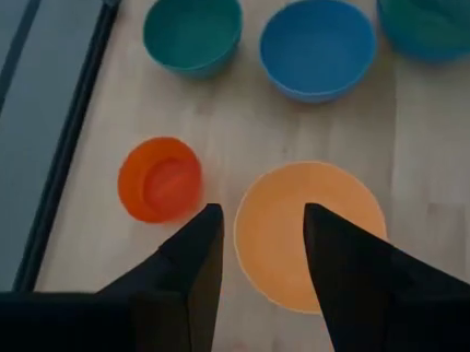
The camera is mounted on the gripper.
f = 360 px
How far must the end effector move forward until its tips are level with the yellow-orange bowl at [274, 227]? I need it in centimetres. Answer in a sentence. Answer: Depth-wise, along the approach, the yellow-orange bowl at [274, 227] lies in front of the fingers by 31.0 centimetres.
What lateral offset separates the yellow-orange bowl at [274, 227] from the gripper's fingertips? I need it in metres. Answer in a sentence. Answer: The left-right offset of the yellow-orange bowl at [274, 227] with respect to the end effector is 0.040 metres to the right.
